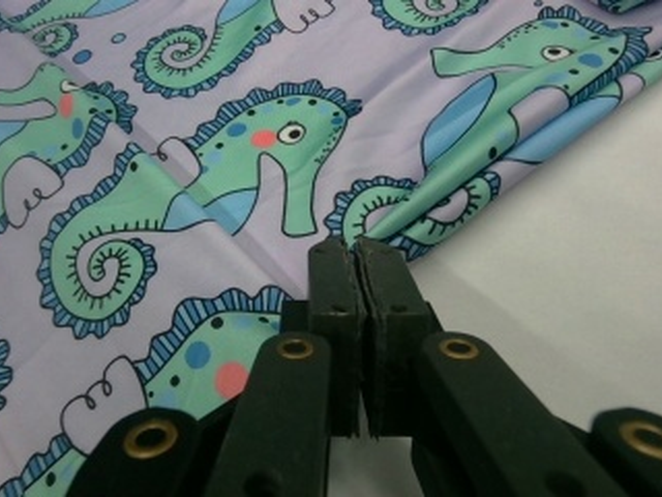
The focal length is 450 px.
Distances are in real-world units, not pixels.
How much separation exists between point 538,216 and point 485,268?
2.2 cm

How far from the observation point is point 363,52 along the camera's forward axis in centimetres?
16.0

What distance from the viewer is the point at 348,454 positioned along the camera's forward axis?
9.7cm

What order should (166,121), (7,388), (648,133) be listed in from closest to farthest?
(7,388), (648,133), (166,121)

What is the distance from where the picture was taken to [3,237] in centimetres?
13.2

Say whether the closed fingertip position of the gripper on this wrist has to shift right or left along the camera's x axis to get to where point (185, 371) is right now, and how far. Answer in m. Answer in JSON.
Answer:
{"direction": "left", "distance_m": 0.034}

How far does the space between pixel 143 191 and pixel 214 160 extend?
0.03 metres

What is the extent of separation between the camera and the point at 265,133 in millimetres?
148

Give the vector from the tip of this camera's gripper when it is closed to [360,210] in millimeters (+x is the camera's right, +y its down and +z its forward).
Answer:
(4, -16, 1)

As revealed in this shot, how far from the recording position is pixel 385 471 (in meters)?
0.10

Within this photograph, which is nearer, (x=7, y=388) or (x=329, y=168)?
(x=7, y=388)

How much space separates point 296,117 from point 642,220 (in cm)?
10.4

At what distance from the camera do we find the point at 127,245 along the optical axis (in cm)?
12.5

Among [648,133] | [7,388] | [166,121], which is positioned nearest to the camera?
[7,388]

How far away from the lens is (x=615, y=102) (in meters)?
0.14

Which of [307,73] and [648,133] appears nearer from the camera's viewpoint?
[648,133]

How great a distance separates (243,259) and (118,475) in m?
0.06

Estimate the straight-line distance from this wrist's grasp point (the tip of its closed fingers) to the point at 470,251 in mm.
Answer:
35

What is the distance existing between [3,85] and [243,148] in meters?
0.10

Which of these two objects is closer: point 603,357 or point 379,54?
point 603,357

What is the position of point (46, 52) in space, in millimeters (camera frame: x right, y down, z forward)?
(-119, -82, 181)

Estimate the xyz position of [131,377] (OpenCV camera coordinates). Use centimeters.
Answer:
(-4.3, 2.8, 9.4)

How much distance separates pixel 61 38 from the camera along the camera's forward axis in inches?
7.37

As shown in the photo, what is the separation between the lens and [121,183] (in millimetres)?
134

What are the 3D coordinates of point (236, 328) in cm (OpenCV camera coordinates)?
(-2.0, 1.7, 9.5)

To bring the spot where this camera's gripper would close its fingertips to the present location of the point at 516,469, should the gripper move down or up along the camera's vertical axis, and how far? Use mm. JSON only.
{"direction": "down", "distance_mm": 17}

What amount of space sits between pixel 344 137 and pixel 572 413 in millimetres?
96
